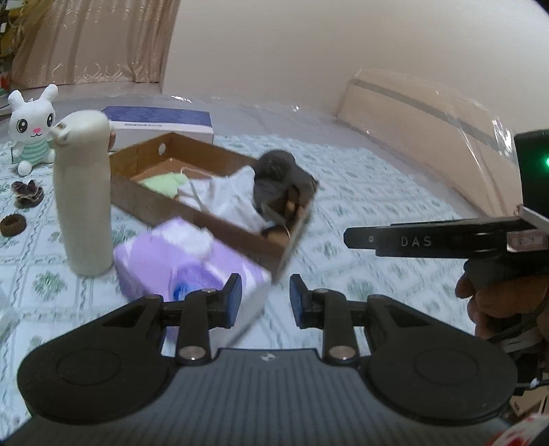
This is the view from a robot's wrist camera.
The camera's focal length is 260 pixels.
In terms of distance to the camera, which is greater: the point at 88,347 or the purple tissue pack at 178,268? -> the purple tissue pack at 178,268
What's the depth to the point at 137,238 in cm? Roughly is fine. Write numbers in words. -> twenty-three centimetres
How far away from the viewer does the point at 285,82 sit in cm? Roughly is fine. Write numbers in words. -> one hundred forty-three centimetres
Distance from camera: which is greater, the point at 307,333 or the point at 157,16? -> the point at 157,16
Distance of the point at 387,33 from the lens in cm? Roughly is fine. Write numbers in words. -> one hundred twenty-nine centimetres
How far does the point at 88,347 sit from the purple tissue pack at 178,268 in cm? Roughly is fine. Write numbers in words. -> fifteen centimetres
